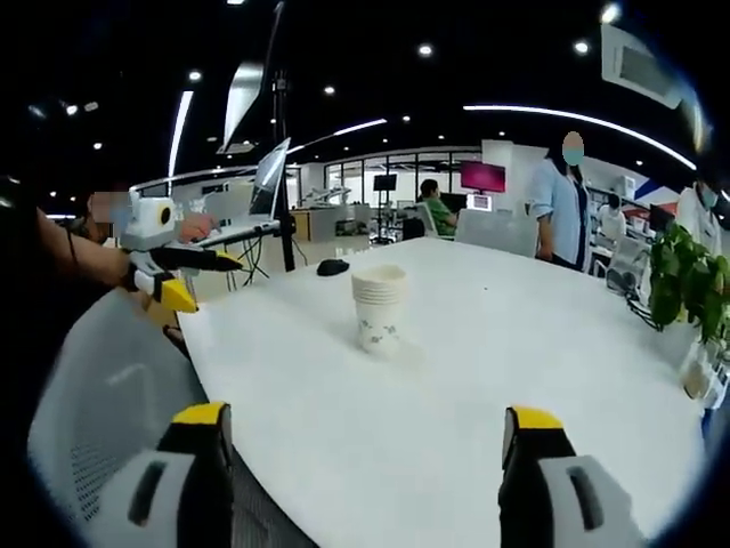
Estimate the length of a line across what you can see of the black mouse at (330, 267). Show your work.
Real span ≈ 8.6 cm
Opposite edges: (318, 267), (348, 267)
Span in pixels = 348 − 318 = 30 px
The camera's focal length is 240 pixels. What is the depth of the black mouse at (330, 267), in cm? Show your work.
Distance from the camera = focal length × real span ÷ span in pixels = 240 × 8.6 ÷ 30 = 68.8 cm
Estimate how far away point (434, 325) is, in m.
0.41
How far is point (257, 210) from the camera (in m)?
0.72
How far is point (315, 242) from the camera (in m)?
4.87
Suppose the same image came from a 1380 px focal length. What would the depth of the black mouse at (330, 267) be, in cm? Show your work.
Distance from the camera = focal length × real span ÷ span in pixels = 1380 × 8.6 ÷ 30 = 395.6 cm
